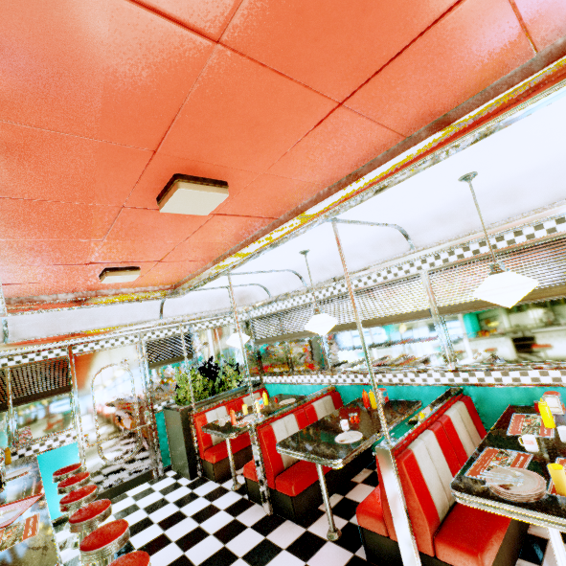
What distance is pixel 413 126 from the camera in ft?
5.86

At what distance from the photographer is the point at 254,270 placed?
4.56 metres

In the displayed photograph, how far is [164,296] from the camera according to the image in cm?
470

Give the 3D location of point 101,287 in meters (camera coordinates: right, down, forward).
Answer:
(-2.37, 0.06, 4.09)

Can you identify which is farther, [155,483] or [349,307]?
[155,483]

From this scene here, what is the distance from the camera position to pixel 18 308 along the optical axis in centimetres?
363

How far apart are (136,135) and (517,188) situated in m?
3.25

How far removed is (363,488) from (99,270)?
4118mm

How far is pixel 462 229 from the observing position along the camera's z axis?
3347mm

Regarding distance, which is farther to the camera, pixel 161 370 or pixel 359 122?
pixel 161 370

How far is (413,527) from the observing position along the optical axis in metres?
2.45

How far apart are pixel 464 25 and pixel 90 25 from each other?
1.31 metres

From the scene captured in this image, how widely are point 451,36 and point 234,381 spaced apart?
6.26 meters

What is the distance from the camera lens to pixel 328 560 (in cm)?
295

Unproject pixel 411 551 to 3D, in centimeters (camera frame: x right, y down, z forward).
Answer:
(101, 210, 242)

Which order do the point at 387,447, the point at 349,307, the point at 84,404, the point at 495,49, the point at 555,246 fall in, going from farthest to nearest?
1. the point at 84,404
2. the point at 349,307
3. the point at 555,246
4. the point at 387,447
5. the point at 495,49

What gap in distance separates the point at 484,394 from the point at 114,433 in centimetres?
588

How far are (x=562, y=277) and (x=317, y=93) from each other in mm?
2985

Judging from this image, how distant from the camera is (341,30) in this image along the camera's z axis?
1075 mm

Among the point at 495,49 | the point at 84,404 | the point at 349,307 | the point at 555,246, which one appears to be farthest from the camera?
the point at 84,404

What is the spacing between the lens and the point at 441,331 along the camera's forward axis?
3.71 meters

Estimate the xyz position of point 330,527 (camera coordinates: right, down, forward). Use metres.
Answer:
(0.50, 2.55, 3.24)

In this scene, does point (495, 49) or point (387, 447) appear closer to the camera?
point (495, 49)
